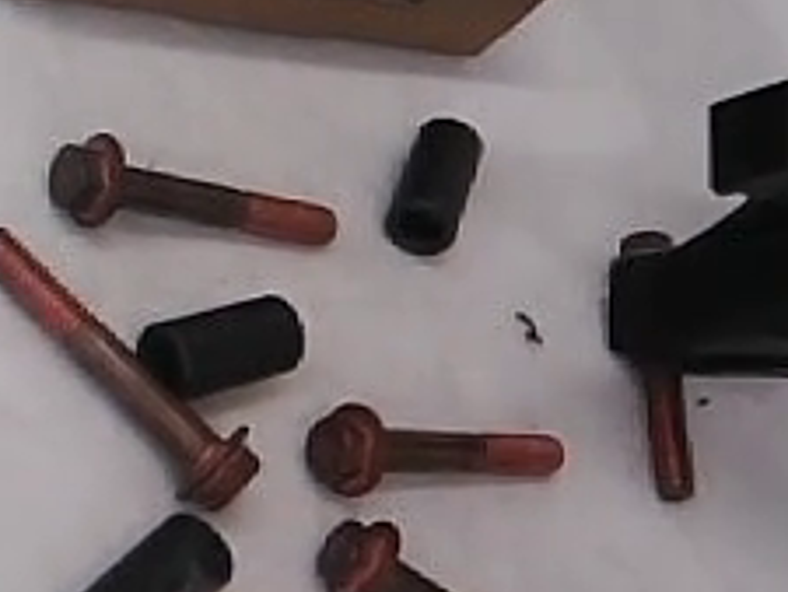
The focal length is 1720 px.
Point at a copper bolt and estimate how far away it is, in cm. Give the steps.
Position in the image: (218, 471)
Opposite edges: (17, 238), (236, 493)
Size in pixels = sqrt((236 - 17)**2 + (493 - 238)**2) = 336 px
Actual size ~ 6.9 cm
Depth = focal length * actual size / size in pixels = 1720 * 6.9 / 336 = 35.3 cm
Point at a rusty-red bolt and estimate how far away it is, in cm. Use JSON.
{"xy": [351, 446], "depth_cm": 36.6}
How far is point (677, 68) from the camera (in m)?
0.518
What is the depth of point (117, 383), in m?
0.349
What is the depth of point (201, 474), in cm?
34.3
